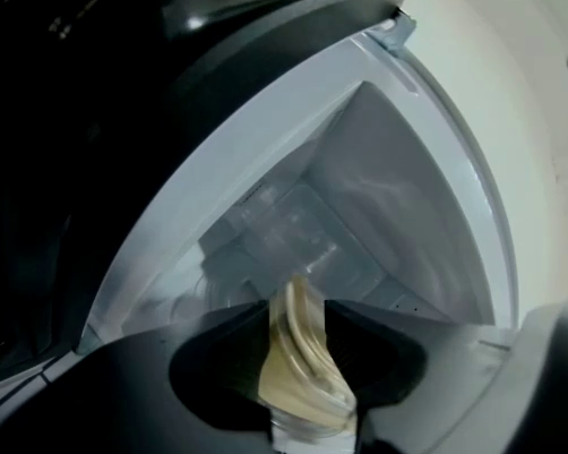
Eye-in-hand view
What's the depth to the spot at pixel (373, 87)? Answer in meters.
0.051 m
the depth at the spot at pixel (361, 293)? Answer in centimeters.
33.6 cm
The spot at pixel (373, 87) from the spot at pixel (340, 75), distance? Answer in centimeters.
1.6 cm
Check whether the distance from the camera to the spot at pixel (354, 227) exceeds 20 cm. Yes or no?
Yes
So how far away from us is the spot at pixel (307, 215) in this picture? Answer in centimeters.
32.9 cm
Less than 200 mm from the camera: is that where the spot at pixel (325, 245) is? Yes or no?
No
